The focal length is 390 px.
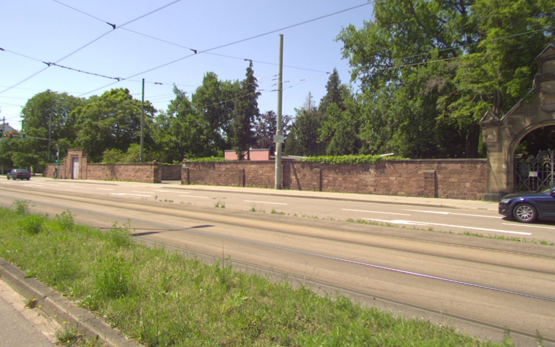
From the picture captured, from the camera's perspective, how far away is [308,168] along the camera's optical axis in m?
25.1

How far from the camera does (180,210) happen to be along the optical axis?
14994 mm

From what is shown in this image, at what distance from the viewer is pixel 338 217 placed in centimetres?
1331

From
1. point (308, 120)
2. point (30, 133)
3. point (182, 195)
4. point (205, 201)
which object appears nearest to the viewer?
point (205, 201)

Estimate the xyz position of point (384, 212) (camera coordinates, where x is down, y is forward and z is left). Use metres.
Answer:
(1.42, 14.44, -4.04)

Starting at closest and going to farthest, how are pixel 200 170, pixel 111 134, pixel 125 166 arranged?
pixel 200 170, pixel 125 166, pixel 111 134

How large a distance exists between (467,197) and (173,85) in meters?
52.6

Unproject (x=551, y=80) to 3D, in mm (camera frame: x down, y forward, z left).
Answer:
(-3822, 15882, -11638)

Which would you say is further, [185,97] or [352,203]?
[185,97]

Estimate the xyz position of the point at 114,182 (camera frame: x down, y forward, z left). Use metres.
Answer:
(0.84, 40.23, 16.72)

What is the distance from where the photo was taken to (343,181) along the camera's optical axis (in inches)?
912

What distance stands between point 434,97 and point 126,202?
20.6 meters

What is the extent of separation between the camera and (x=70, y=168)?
5278 cm

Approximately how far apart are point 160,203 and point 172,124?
45111 millimetres

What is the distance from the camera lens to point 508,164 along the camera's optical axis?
17.1 meters

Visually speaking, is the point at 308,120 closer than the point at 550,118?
No

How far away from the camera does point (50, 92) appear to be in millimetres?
65432

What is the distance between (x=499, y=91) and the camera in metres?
18.3

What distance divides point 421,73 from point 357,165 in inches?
272

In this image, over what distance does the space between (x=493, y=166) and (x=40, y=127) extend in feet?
210

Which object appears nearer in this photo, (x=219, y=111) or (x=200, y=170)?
(x=200, y=170)

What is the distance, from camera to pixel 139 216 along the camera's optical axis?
12490 millimetres

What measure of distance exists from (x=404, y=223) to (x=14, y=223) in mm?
10229
